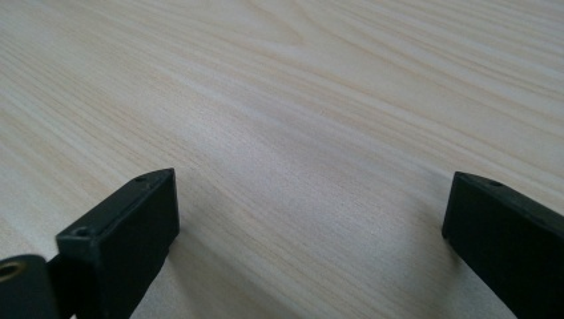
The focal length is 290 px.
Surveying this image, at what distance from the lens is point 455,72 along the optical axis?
0.133m

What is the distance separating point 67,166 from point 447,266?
0.467 feet

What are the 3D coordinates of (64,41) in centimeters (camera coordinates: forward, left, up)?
(14.3, 10.8, 5.9)

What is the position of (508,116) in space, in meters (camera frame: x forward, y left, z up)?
(0.121, -0.096, 0.018)

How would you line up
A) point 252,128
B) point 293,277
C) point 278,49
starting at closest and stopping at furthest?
point 293,277 → point 252,128 → point 278,49

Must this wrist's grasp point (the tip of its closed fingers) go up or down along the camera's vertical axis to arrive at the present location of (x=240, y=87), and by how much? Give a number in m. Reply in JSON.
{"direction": "up", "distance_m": 0.039}

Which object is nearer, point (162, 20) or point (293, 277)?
point (293, 277)

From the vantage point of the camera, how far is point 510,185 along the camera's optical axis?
0.352 feet

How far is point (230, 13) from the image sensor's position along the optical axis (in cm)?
15.2

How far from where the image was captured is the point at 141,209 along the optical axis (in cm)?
6.4

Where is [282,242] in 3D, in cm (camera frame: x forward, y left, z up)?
(9.8, 0.0, -2.8)

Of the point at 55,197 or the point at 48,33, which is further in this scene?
the point at 48,33

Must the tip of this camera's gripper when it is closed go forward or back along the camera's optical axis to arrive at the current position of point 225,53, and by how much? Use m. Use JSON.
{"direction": "forward", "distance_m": 0.026}

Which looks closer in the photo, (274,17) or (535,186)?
(535,186)

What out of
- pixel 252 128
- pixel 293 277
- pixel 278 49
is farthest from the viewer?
pixel 278 49

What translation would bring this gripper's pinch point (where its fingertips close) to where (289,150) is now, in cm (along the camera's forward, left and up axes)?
(0.2, 0.6, 1.0)

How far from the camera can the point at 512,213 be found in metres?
0.063

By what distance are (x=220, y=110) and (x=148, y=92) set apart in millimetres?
35

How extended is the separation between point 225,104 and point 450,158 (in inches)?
3.70

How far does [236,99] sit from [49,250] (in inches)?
3.39

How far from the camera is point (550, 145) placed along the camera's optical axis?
11.5cm

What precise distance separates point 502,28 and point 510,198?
0.126 meters

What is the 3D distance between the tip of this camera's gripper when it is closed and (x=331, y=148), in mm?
16

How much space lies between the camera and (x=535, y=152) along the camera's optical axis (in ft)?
0.372

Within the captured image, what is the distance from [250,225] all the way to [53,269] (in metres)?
0.058

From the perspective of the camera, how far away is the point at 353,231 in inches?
3.93

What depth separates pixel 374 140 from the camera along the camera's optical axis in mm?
116
